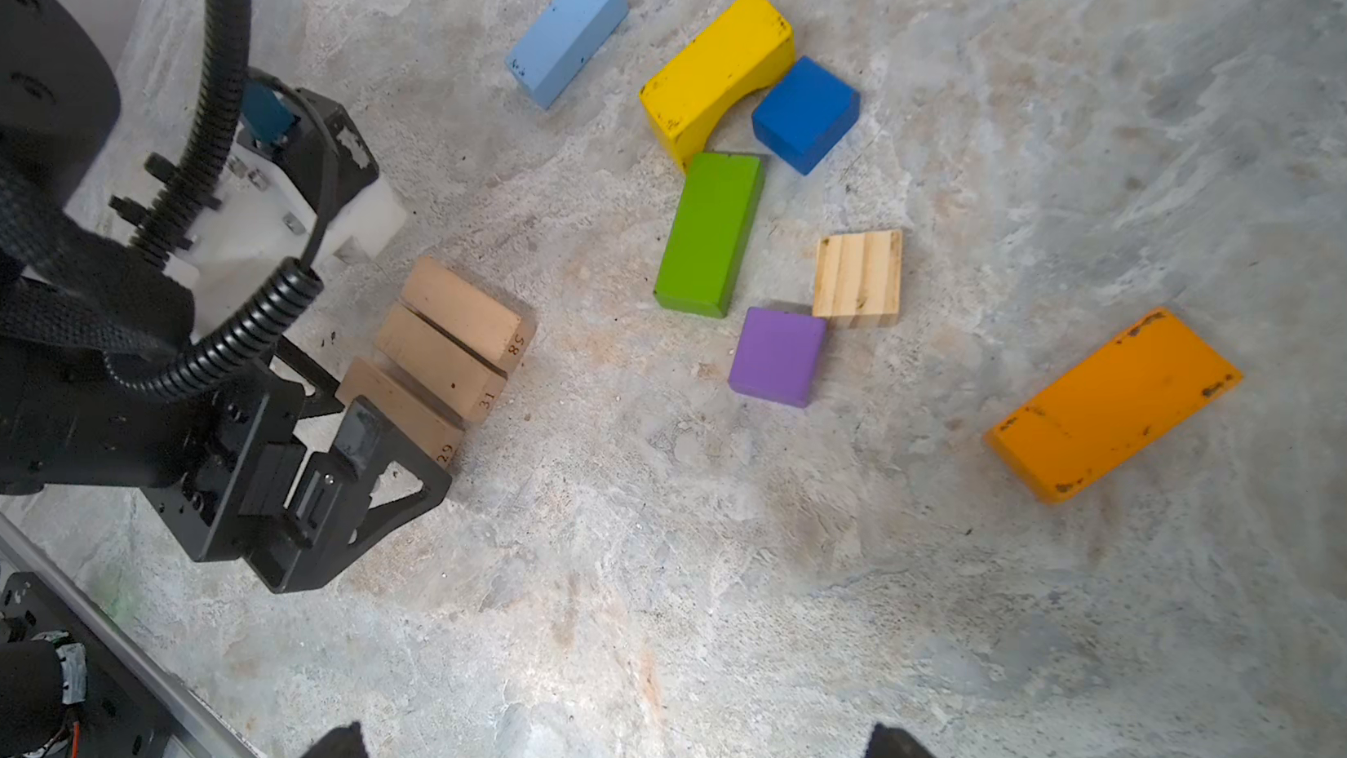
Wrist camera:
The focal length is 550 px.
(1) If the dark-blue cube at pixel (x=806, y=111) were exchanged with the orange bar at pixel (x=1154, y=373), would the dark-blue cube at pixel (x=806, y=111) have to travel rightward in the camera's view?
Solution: Yes
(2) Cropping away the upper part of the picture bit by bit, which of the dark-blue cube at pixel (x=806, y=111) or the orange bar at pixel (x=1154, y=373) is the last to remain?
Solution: The orange bar
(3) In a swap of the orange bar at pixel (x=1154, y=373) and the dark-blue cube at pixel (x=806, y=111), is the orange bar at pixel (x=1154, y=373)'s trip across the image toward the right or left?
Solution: Left
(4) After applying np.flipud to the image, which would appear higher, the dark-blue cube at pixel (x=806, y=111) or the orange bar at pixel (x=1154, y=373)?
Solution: The orange bar
